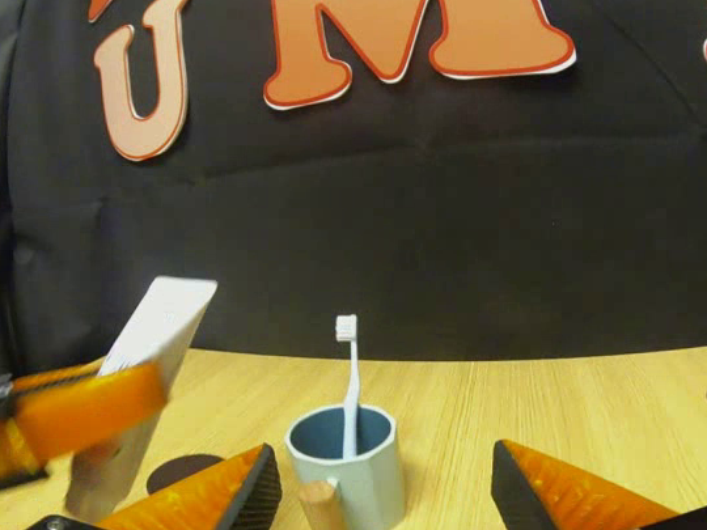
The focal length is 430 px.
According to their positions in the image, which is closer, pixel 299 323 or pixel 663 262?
pixel 663 262

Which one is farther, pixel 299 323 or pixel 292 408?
pixel 299 323

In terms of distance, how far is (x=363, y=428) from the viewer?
10.91 inches

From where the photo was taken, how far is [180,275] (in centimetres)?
65.7

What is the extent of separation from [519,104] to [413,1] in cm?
17.1

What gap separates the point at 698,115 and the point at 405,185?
34.4 cm

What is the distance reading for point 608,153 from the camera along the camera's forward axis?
0.36m

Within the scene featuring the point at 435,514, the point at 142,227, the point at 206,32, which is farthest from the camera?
the point at 142,227

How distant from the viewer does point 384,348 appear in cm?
55.4

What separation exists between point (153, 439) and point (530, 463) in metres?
0.43

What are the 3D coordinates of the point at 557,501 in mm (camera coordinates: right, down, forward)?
(56, 76, 90)

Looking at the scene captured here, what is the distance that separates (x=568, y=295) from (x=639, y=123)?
0.23 meters

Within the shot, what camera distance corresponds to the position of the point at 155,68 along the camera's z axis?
531mm

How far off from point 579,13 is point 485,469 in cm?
49.5

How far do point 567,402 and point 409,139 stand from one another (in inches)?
14.13

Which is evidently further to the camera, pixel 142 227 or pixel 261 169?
pixel 142 227

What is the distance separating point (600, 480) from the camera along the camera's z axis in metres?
0.10

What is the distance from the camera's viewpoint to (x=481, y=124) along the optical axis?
399 mm

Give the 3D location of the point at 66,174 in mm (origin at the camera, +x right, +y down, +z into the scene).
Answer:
(-567, -202, 663)

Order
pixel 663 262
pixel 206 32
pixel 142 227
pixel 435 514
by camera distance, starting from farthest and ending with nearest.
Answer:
1. pixel 142 227
2. pixel 206 32
3. pixel 663 262
4. pixel 435 514

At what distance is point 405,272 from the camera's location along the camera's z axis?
50.1cm

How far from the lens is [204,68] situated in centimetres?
49.4

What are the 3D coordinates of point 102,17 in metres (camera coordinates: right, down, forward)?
(-0.488, -0.536, 0.551)
